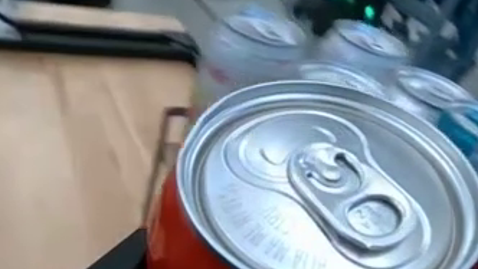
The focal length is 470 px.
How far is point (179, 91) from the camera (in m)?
0.760
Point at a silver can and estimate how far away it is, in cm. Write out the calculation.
Pixel: (360, 46)
Edges: (325, 34), (403, 64)
Apparent span = sqrt((403 - 325)^2 + (64 - 34)^2) = 84 px
Actual span: about 6.0 cm
Depth = focal length * actual span / apparent span = 470 * 6.0 / 84 = 33.6 cm
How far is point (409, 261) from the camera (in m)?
0.077
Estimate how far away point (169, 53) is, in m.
0.827
